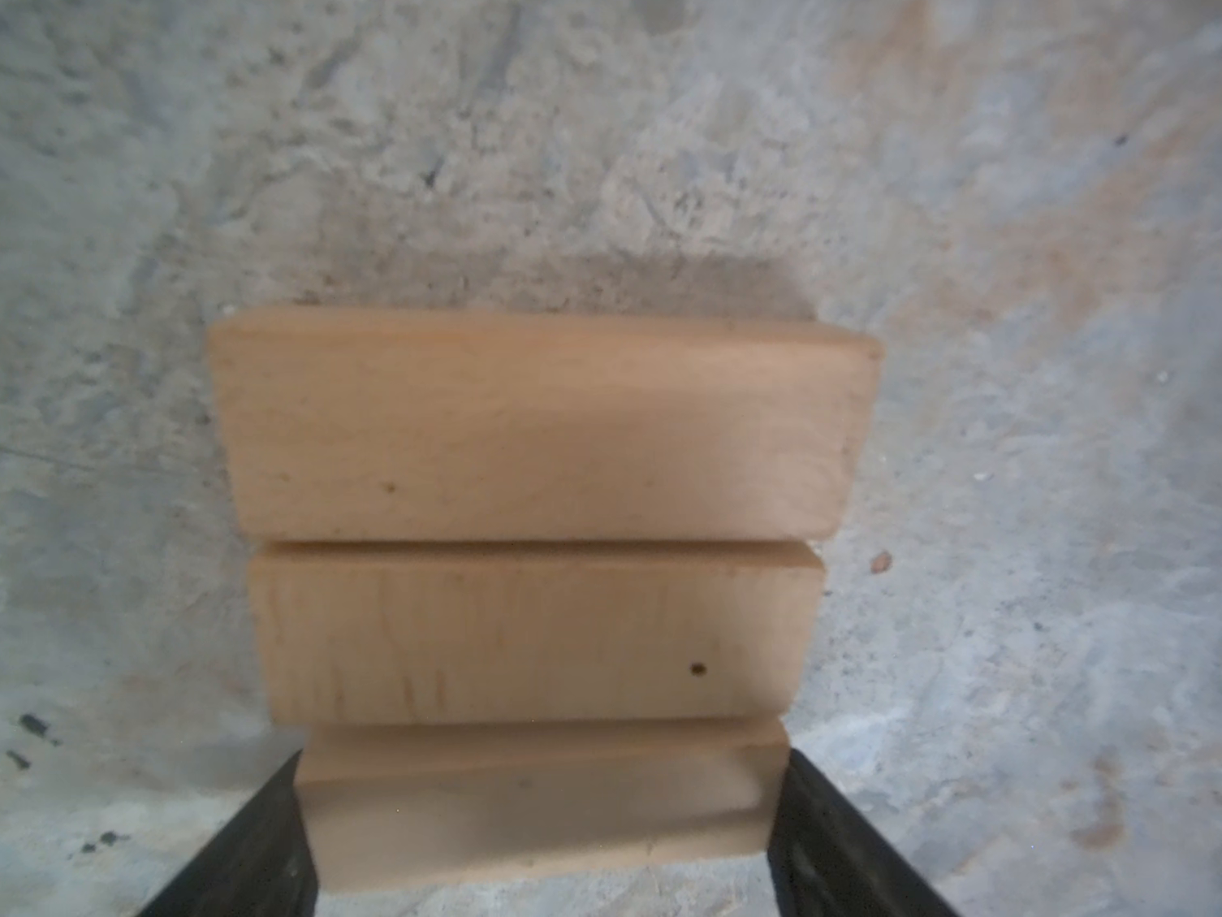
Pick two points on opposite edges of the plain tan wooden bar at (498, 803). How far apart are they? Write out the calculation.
True span ≈ 7.3 cm
Opposite edges: (301, 812), (780, 791)
Apparent span = sqrt((780 - 301)^2 + (812 - 791)^2) = 479 px
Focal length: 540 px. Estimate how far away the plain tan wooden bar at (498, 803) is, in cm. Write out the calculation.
Distance = focal length * true span / apparent span = 540 * 7.3 / 479 = 8.2 cm
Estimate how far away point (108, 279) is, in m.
0.067
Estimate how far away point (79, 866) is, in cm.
10.3
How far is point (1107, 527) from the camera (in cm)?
9.0
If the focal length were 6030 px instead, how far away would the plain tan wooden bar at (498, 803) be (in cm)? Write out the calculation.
Distance = focal length * true span / apparent span = 6030 * 7.3 / 479 = 91.9 cm
